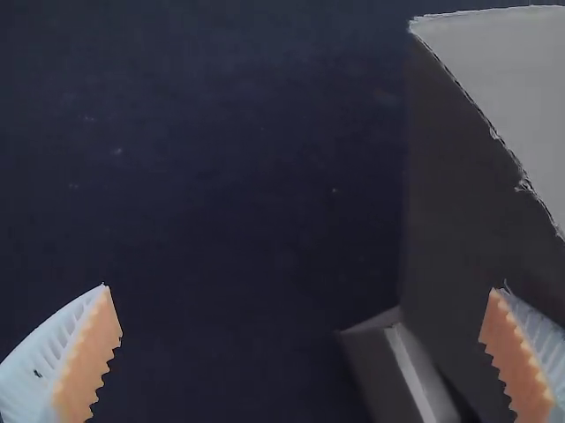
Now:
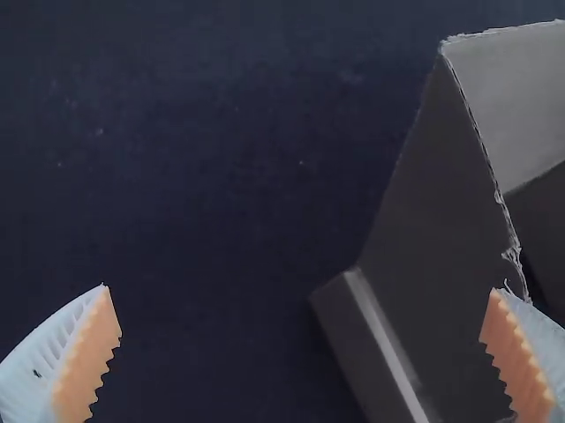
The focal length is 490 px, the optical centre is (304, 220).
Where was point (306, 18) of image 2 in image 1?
[338, 31]
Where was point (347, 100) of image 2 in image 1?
[381, 123]
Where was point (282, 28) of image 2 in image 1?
[313, 42]
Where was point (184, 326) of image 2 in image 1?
[207, 361]
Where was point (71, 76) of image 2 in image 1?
[85, 88]
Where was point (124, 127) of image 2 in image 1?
[144, 147]
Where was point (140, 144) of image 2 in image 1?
[161, 167]
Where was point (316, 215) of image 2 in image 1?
[347, 247]
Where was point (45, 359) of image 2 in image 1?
on the gripper
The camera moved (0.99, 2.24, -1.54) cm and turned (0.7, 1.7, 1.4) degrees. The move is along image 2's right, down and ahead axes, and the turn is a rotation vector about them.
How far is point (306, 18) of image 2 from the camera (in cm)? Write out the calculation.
In image 1: (338, 31)
Lens distortion: too large to triangulate
Depth by eye: about 35.8 cm
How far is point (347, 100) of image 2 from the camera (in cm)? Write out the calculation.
In image 1: (381, 123)
Lens distortion: small
Without the rotation = (381, 123) rotated by (-0.7, -1.7, -1.4) degrees = (364, 128)
Shift in y = 128 - 100 = 28 px
Pixels from centre = 128 - 220 = -92 px
Depth = (focal length * move down - pixels from centre * move ahead) / shift = (490 * 2.24 - (-92) * (-1.54)) / 28 = (1097.6 - 141.68) / 28 = 955.92 / 28 = 34.1 cm
